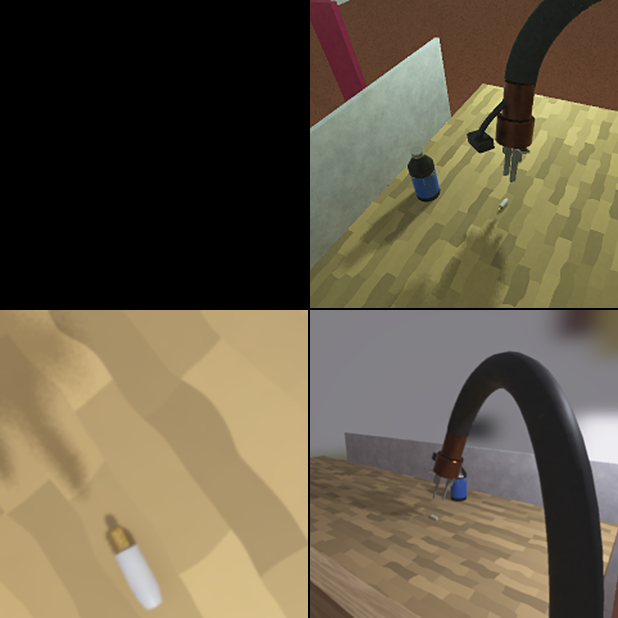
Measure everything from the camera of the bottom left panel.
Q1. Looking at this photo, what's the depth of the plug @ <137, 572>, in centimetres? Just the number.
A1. 17.4

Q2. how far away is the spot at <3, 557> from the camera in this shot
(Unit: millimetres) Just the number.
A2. 198

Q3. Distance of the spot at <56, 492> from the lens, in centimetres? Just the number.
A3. 19.7

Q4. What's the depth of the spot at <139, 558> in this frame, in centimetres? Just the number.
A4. 17.7

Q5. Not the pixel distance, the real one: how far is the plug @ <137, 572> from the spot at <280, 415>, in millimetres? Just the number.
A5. 96

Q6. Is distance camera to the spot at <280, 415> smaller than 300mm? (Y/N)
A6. Y.

